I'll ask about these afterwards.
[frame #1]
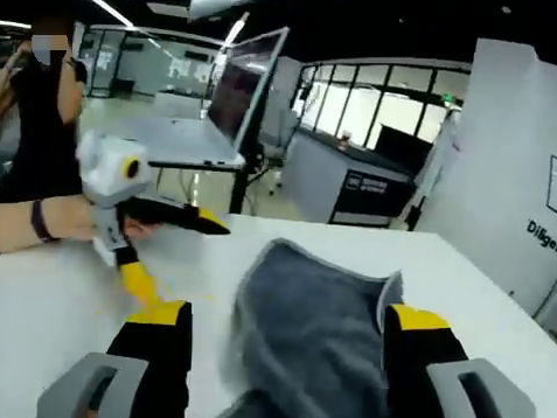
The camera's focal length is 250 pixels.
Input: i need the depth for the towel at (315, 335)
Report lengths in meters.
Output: The photo places the towel at (315, 335) at a depth of 0.28 m.
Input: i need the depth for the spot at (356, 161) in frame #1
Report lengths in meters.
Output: The camera sees the spot at (356, 161) in frame #1 at a depth of 1.96 m.
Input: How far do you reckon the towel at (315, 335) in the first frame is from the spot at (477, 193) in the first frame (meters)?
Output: Between the towel at (315, 335) in the first frame and the spot at (477, 193) in the first frame, the distance is 2.44 m.
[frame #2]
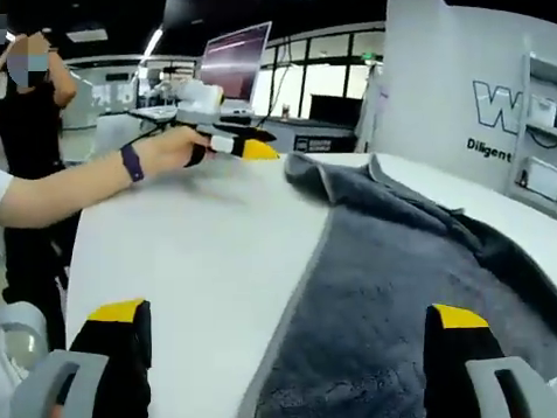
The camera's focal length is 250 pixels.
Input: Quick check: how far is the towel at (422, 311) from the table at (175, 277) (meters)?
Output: The towel at (422, 311) and the table at (175, 277) are 0.22 m apart.
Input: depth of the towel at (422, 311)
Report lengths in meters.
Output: Relative to the camera, the towel at (422, 311) sits at a depth of 0.18 m.
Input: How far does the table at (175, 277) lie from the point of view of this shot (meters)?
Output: From the lens, the table at (175, 277) is about 0.20 m away.
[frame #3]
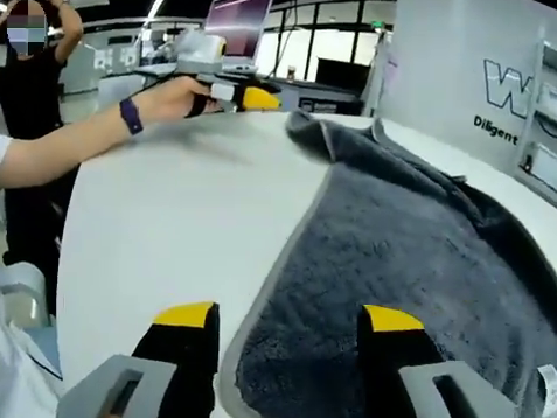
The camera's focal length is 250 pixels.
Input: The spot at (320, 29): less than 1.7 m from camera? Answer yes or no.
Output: no
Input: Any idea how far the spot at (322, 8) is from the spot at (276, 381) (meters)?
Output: The segment joining the spot at (322, 8) and the spot at (276, 381) has a length of 5.05 m.
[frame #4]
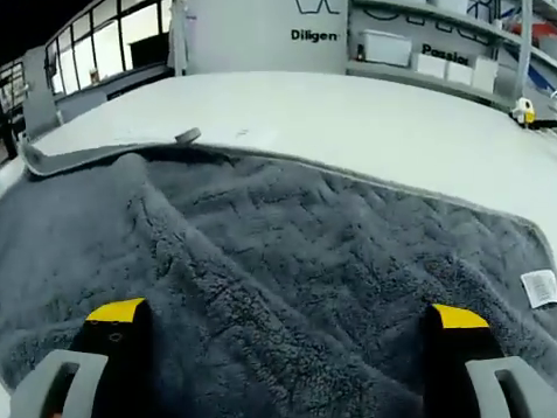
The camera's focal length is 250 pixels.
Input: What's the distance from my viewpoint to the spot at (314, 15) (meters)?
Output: The distance between the lens and the spot at (314, 15) is 1.82 m.
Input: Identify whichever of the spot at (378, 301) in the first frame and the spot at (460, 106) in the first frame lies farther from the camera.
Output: Between the spot at (460, 106) in the first frame and the spot at (378, 301) in the first frame, the one that lies farther from the camera is the spot at (460, 106) in the first frame.
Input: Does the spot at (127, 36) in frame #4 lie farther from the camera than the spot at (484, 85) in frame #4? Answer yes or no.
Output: yes
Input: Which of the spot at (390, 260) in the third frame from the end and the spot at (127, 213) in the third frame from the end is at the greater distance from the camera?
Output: Depth comparison of the spot at (390, 260) in the third frame from the end and the spot at (127, 213) in the third frame from the end: the farther is the spot at (127, 213) in the third frame from the end.
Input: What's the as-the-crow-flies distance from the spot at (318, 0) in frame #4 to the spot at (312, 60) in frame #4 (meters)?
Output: The distance from the spot at (318, 0) in frame #4 to the spot at (312, 60) in frame #4 is 0.65 m.
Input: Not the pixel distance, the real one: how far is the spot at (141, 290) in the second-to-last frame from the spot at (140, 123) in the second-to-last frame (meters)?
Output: The vector from the spot at (141, 290) in the second-to-last frame to the spot at (140, 123) in the second-to-last frame has a length of 0.29 m.
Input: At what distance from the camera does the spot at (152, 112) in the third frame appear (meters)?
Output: The spot at (152, 112) in the third frame has a depth from the camera of 0.33 m.
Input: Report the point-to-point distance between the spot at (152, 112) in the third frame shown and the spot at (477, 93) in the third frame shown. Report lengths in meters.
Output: The spot at (477, 93) in the third frame shown lies at a distance from the spot at (152, 112) in the third frame shown of about 2.77 m.
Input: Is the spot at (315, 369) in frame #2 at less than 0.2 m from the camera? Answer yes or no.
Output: yes
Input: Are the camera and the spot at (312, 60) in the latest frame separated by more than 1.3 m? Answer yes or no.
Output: yes
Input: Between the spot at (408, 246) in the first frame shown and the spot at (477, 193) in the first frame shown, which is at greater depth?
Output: Given the spot at (408, 246) in the first frame shown and the spot at (477, 193) in the first frame shown, the farther one from the lens is the spot at (477, 193) in the first frame shown.
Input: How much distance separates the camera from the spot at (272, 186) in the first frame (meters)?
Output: The spot at (272, 186) in the first frame sits 3.01 m from the camera.
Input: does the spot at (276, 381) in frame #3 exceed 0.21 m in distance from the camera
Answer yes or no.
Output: no
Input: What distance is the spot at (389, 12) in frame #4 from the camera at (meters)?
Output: The spot at (389, 12) in frame #4 appears at a camera distance of 1.56 m.
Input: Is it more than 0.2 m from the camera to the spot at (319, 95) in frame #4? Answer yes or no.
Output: yes
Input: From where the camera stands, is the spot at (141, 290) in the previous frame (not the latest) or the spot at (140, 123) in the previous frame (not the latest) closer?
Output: Comparing the spot at (141, 290) in the previous frame (not the latest) with the spot at (140, 123) in the previous frame (not the latest), the nearer to the camera is the spot at (141, 290) in the previous frame (not the latest).
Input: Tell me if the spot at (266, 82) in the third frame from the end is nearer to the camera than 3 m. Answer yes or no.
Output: no
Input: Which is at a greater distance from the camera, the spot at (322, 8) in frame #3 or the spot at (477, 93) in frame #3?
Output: Between the spot at (322, 8) in frame #3 and the spot at (477, 93) in frame #3, the more distant from the lens is the spot at (322, 8) in frame #3.
